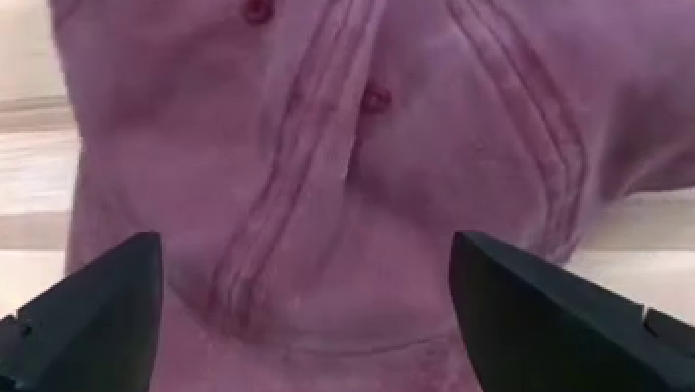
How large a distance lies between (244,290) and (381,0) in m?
0.077

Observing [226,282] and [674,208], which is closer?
[226,282]

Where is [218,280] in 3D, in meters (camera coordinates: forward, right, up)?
(0.157, -0.032, -0.021)

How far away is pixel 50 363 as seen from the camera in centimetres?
5.9

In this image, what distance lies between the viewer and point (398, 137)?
156 mm

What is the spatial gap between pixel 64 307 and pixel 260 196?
0.086 meters

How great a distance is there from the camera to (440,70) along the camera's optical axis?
0.505 feet

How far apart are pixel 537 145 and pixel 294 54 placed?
0.200 ft

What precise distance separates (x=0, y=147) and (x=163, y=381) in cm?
11.1

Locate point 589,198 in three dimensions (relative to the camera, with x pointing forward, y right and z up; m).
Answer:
(0.165, 0.057, 0.000)

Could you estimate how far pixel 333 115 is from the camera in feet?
0.502

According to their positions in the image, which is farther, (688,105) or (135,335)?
(688,105)

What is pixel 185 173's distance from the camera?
0.519 feet

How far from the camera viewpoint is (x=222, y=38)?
0.507 ft

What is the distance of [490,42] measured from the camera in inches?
6.05

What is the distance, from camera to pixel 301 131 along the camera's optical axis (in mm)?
154

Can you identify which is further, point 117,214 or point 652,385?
point 117,214

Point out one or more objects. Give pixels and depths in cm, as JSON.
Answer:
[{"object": "maroon cap", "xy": [383, 86], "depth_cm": 15.5}]
